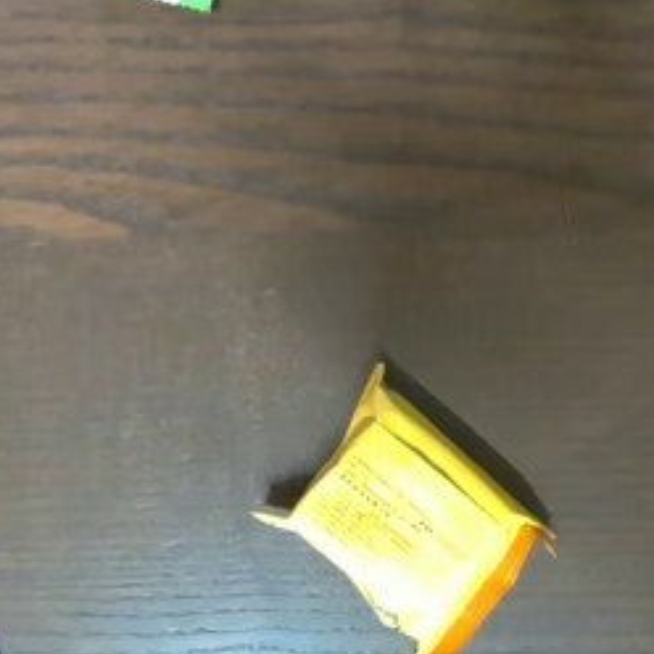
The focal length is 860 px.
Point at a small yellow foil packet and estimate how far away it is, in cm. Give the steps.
Pixel: (404, 512)
Edges: (330, 459), (486, 612)
Size in the image = √((486 − 330)² + (612 − 459)²) = 219 px
Real size ≈ 6.2 cm
Distance = focal length × real size ÷ size in the image = 860 × 6.2 ÷ 219 = 24.3 cm
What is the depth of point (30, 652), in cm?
26.6
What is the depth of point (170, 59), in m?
0.284
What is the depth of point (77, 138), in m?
0.281
